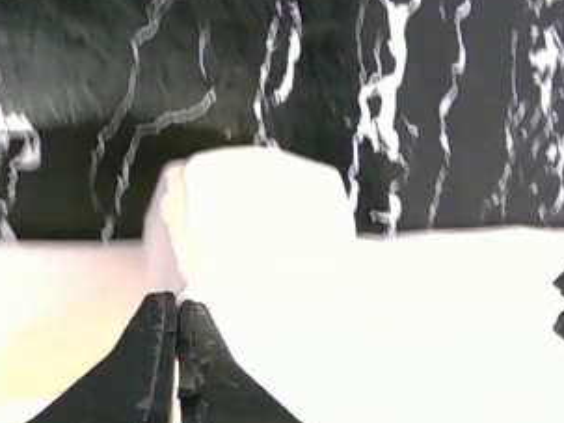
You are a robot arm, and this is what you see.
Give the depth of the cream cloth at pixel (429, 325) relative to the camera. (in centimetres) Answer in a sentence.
The range from the camera to the cream cloth at pixel (429, 325) is 36.1cm.
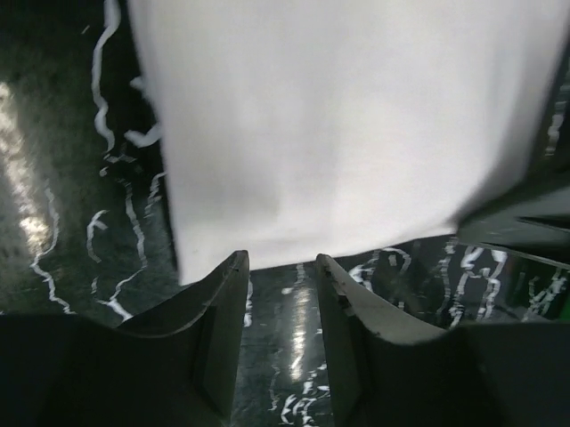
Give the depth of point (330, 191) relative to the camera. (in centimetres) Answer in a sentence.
The range from the camera to point (330, 191) is 18.9cm.
